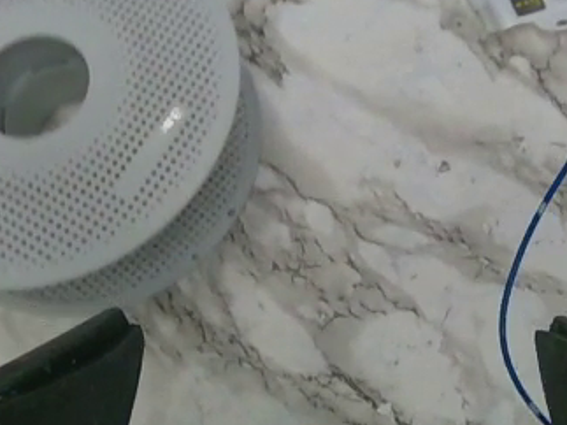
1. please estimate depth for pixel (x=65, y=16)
About 35.4 centimeters.
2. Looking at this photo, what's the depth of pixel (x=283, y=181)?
About 38.3 centimeters.
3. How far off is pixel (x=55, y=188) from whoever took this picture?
About 32.3 centimeters.
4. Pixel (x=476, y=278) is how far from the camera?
About 35.1 centimeters.
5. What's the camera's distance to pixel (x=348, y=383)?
About 34.2 centimeters.
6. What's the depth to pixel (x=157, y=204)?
About 31.5 centimeters.
